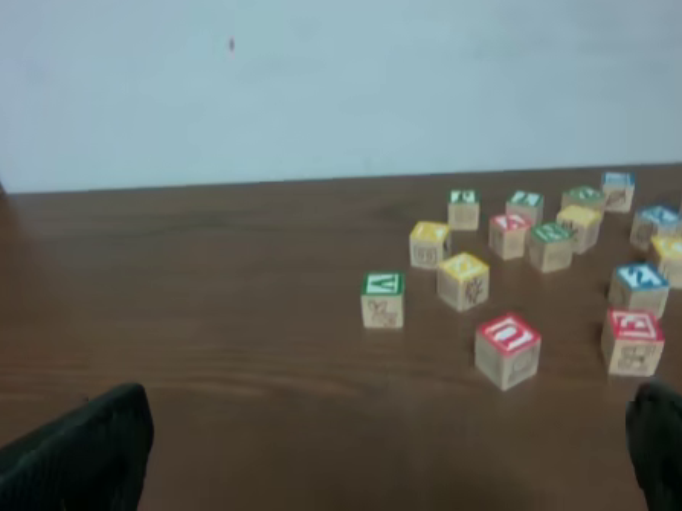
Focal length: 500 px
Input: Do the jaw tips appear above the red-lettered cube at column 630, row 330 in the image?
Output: No.
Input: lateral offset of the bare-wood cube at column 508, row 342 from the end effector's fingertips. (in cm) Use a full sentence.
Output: The off-center distance of the bare-wood cube at column 508, row 342 from the gripper centerline is 7.7 cm to the right.
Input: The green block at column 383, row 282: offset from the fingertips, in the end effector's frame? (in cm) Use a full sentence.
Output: It's 0.1 cm to the left, 12.2 cm down and 24.8 cm forward in the gripper's frame.
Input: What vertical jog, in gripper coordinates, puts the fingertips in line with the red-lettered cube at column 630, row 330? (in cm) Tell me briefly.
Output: It's 11.7 cm down in the gripper's frame.
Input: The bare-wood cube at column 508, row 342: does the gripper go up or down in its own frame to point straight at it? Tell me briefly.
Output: You'd move down.
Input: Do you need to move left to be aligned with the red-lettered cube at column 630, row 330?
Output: no
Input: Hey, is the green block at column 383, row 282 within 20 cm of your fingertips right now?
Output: no
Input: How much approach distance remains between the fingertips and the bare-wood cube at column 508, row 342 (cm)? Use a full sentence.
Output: For the fingertips to be even with the bare-wood cube at column 508, row 342, the arm must advance 17.8 cm.
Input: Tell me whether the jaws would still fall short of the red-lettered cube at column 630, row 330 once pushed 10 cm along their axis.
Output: yes
